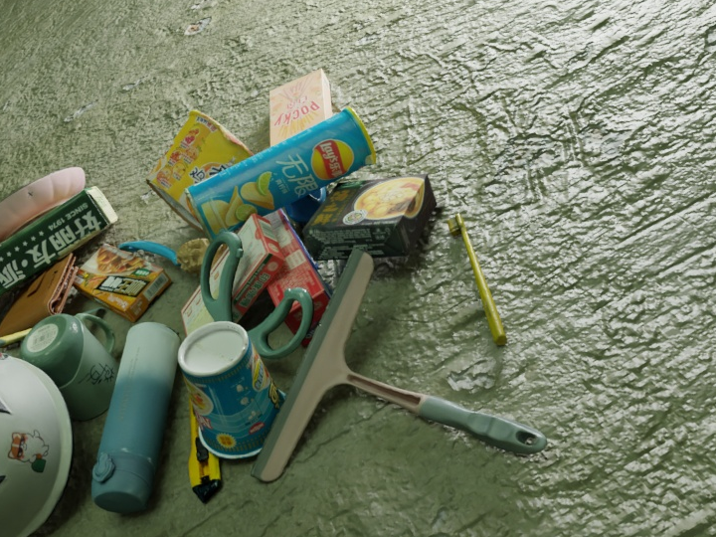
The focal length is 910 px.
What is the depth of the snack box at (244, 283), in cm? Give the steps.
Opposite edges: (273, 228), (184, 329)
Actual span across the view ≈ 15.0 cm
Apparent span = √((273 - 184)² + (329 - 228)²) = 135 px
Distance = focal length · actual span / apparent span = 910 · 15.0 / 135 = 101.1 cm
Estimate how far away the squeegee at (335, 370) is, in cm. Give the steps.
Opposite edges: (264, 445), (546, 443)
Actual span across the view ≈ 25.3 cm
Apparent span = √((546 - 264)² + (445 - 443)²) = 282 px
Distance = focal length · actual span / apparent span = 910 · 25.3 / 282 = 81.6 cm
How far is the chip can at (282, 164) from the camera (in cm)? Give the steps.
Opposite edges: (197, 216), (367, 131)
Actual span across the view ≈ 21.5 cm
Apparent span = √((367 - 197)² + (216 - 131)²) = 190 px
Distance = focal length · actual span / apparent span = 910 · 21.5 / 190 = 103.0 cm
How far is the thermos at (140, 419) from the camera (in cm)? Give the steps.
Opposite edges: (161, 323), (113, 512)
Actual span across the view ≈ 20.7 cm
Apparent span = √((161 - 113)² + (512 - 323)²) = 195 px
Distance = focal length · actual span / apparent span = 910 · 20.7 / 195 = 96.6 cm
